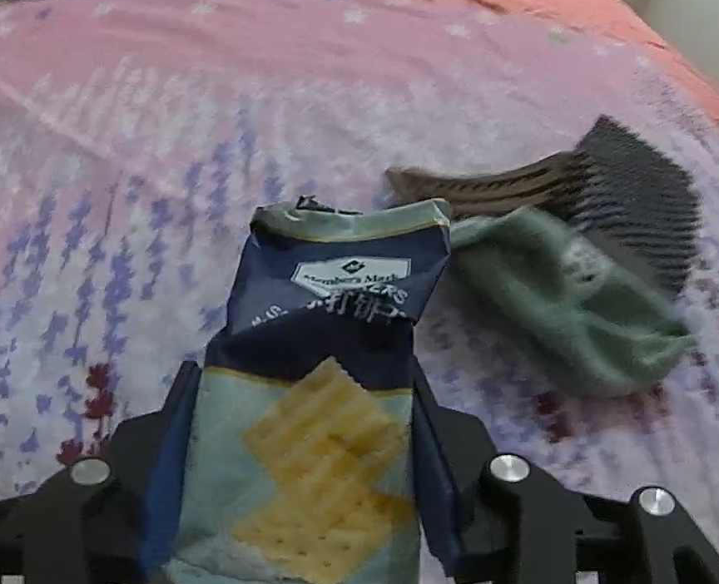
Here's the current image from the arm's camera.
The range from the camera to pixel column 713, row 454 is 17.1 centimeters.
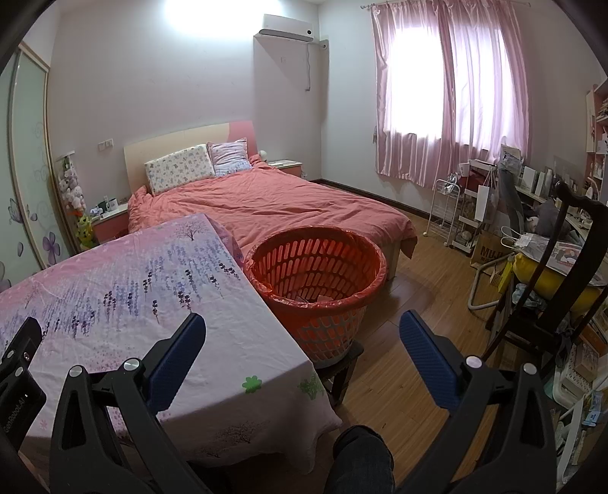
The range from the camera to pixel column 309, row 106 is 285.3 centimeters.
